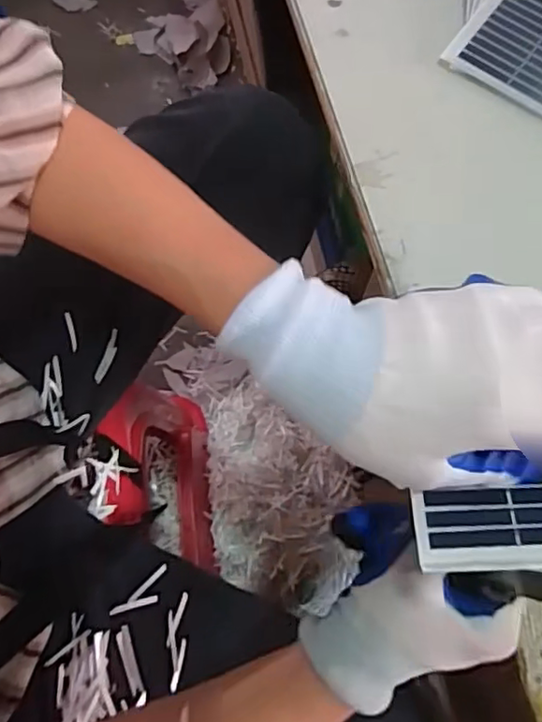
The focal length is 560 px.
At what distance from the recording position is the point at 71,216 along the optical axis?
0.255m

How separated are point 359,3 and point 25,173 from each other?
0.904ft

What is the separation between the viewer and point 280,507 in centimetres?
92.9

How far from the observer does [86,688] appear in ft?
1.374

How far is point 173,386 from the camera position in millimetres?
1079

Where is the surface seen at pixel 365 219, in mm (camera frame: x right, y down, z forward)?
(56, -90, 318)

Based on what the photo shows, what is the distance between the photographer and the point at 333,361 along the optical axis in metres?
0.229

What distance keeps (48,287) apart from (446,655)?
338 millimetres

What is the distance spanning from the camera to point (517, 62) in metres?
0.332

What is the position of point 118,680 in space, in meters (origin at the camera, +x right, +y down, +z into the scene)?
(-0.096, 0.188, 0.425)

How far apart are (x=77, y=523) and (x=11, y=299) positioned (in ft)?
0.578

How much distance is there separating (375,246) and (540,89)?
0.536ft

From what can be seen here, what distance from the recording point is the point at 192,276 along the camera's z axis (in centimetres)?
24.9

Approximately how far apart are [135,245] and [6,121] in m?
0.080

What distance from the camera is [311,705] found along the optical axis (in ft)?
1.027

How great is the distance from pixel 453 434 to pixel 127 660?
0.309 m

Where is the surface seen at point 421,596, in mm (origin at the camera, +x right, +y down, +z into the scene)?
(71, 99, 293)

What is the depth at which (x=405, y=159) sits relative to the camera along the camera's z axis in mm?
323
